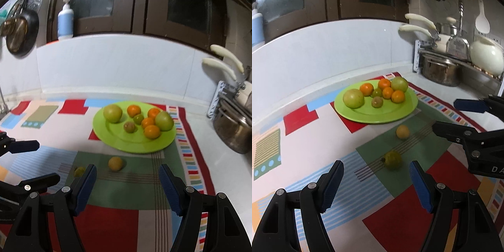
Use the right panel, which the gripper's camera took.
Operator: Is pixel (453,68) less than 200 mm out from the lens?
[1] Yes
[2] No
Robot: [2]
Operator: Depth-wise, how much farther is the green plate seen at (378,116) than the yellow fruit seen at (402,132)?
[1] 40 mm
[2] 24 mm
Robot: [1]
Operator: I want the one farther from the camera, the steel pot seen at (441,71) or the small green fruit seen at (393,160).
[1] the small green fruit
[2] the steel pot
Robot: [2]
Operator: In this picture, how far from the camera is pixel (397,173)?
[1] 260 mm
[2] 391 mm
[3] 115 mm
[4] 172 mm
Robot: [4]
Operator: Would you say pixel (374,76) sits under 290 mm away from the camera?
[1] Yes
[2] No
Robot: [2]
